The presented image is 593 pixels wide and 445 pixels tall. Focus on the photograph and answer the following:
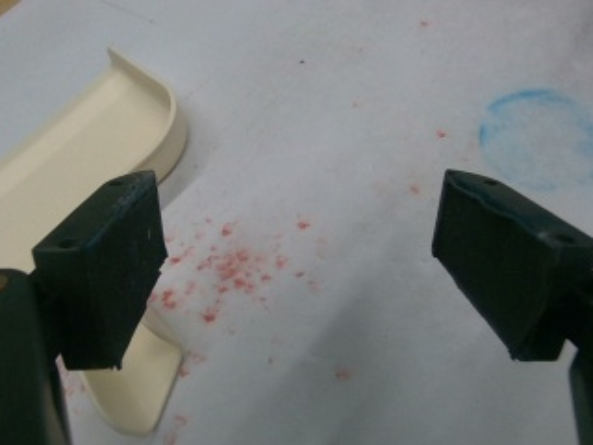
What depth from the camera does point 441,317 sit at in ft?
0.44

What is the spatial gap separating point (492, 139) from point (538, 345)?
105mm

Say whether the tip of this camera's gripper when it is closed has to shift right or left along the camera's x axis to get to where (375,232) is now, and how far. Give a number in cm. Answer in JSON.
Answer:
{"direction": "right", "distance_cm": 3.0}

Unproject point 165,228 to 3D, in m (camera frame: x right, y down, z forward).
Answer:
(-0.058, 0.003, 0.175)

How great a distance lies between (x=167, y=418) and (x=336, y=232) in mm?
90

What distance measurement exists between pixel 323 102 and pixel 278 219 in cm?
6.5

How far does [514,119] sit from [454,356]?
0.326 ft

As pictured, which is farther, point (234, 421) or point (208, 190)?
point (208, 190)

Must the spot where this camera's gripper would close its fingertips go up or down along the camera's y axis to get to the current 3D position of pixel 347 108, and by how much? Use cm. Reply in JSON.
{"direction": "up", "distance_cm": 4.8}

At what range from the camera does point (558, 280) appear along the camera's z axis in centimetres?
7.4

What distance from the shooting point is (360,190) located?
16.5 centimetres

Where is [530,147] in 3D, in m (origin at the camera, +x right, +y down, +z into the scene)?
(0.090, -0.029, 0.158)

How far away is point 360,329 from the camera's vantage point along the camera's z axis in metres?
0.14

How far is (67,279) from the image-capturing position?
0.07 m

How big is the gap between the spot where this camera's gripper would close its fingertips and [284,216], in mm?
58

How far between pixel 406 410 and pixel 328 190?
0.282 ft

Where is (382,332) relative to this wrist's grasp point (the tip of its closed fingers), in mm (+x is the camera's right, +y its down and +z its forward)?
(29, 41, 28)

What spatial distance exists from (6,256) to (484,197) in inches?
8.11

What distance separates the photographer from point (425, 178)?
161mm

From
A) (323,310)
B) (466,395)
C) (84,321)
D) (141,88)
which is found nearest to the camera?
(84,321)

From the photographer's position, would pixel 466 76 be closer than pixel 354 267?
No

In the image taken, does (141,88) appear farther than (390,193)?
Yes

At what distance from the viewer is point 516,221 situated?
8.2 cm

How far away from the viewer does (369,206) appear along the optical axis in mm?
160

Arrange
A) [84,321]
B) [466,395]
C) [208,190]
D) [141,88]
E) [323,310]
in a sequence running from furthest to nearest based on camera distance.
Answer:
1. [141,88]
2. [208,190]
3. [323,310]
4. [466,395]
5. [84,321]

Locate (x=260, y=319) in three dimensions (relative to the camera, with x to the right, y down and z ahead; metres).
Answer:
(-0.013, 0.036, 0.147)

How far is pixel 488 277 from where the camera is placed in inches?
3.59
